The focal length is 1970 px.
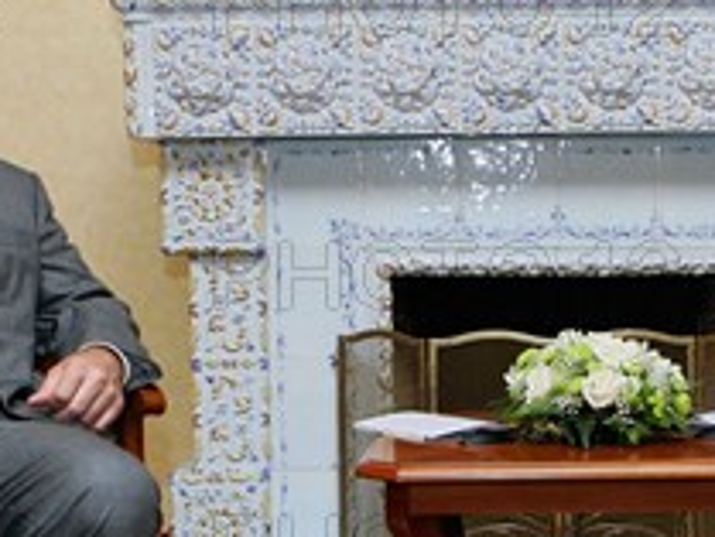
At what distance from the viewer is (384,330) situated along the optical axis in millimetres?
4384

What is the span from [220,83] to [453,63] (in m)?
0.50

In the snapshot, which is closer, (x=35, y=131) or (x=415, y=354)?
(x=415, y=354)

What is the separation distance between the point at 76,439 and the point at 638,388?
88 cm

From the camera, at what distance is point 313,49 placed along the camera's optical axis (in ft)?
14.0

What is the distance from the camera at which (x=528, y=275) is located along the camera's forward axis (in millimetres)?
4459

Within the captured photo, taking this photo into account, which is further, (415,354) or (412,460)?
(415,354)

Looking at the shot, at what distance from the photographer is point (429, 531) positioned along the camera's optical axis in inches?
115

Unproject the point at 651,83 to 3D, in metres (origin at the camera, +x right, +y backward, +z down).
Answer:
(0.63, -4.21, -0.40)

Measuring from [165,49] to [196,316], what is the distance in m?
0.59

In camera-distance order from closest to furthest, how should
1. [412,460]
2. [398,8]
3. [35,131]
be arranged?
[412,460] → [398,8] → [35,131]

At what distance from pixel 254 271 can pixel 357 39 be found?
0.57 meters

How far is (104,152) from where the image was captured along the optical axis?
16.8ft

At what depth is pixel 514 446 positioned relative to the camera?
3027 mm

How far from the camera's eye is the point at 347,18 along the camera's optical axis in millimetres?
4254

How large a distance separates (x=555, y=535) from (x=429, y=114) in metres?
0.97

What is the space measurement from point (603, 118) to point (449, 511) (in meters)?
1.56

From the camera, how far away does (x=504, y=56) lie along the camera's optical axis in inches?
166

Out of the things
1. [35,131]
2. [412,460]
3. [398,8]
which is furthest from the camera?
[35,131]

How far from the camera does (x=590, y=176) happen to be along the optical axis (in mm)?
4408

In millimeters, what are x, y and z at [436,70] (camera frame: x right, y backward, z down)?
(170, -4235, -425)

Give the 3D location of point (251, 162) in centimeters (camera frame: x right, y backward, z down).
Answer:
(-23, -438, -23)
